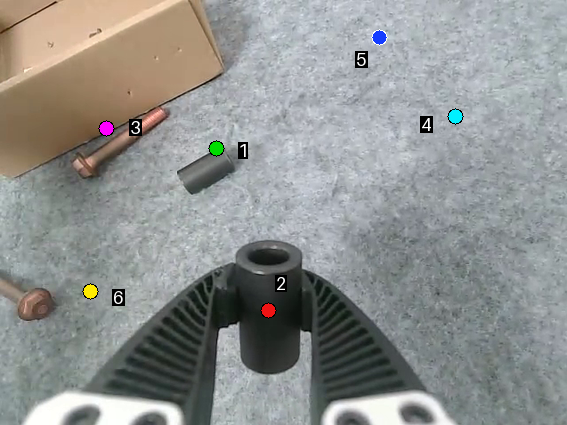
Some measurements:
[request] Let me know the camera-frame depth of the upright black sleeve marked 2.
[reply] Approx. 12.0 centimetres.
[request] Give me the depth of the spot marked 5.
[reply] Approx. 28.8 centimetres.
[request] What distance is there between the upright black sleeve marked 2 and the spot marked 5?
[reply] Approx. 24.1 centimetres.
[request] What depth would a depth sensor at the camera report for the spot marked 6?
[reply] Approx. 25.9 centimetres.
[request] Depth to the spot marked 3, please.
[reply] Approx. 30.5 centimetres.
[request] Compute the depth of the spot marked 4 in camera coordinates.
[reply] Approx. 25.0 centimetres.
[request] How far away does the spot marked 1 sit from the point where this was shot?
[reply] Approx. 26.3 centimetres.
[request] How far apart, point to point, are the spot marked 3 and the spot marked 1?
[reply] Approx. 10.1 centimetres.
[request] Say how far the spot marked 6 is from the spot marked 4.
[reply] Approx. 25.5 centimetres.
